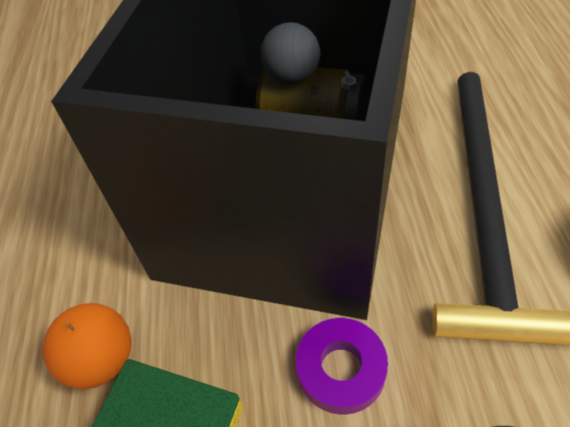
**Question:** How far is the hammer at (495, 253) from where the picture was taken?
**Answer:** 46 cm.

**Question:** closest to cam between the ball at (289, 53) and the sponge at (167, 422)?
**Answer:** The sponge.

**Question:** Could you check which is nearer to the camera, the point at (144, 265) or the point at (321, 65)?
**Answer:** The point at (144, 265).

**Question:** Determine whether the point at (211, 406) or the point at (473, 150) is closer to the camera.
**Answer:** The point at (211, 406).

**Question:** how about the point at (486, 278), is it farther than 20 cm from the camera
Write 1 for yes and 0 for no.
**Answer:** 1

**Question:** Taking 24 cm as the threshold, is the point at (230, 330) beyond it from the camera? Write 1 for yes and 0 for no.
**Answer:** 1

**Question:** Next, the distance between the hammer at (495, 253) and the sponge at (167, 422).
**Answer:** 30 cm.

**Question:** What's the camera depth reading for the point at (324, 86)?
**Answer:** 53 cm.

